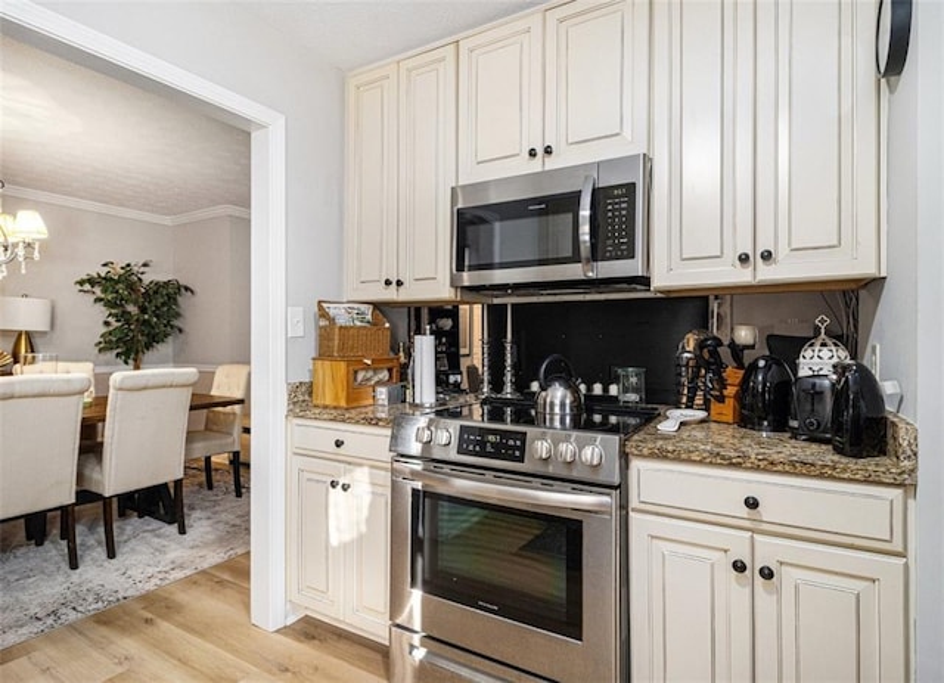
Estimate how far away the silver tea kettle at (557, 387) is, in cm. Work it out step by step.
Endpoints: (558, 354), (558, 428)
Actual span ≈ 25.3 cm
Span in pixels = 428 − 354 = 74 px
Focal length ≈ 540 px
Depth = focal length × actual span ÷ span in pixels = 540 × 25.3 ÷ 74 = 184.6 cm
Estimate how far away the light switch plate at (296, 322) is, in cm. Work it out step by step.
Endpoints: (296, 306), (296, 338)
Actual span ≈ 13.6 cm
Span in pixels = 338 − 306 = 32 px
Depth = focal length × actual span ÷ span in pixels = 540 × 13.6 ÷ 32 = 229.5 cm
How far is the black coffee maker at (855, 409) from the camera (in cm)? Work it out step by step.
Endpoints: (859, 361), (859, 458)
Actual span ≈ 23.5 cm
Span in pixels = 458 − 361 = 97 px
Depth = focal length × actual span ÷ span in pixels = 540 × 23.5 ÷ 97 = 130.8 cm
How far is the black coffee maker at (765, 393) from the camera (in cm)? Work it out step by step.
Endpoints: (765, 354), (765, 432)
Actual span ≈ 23.4 cm
Span in pixels = 432 − 354 = 78 px
Depth = focal length × actual span ÷ span in pixels = 540 × 23.4 ÷ 78 = 162.0 cm
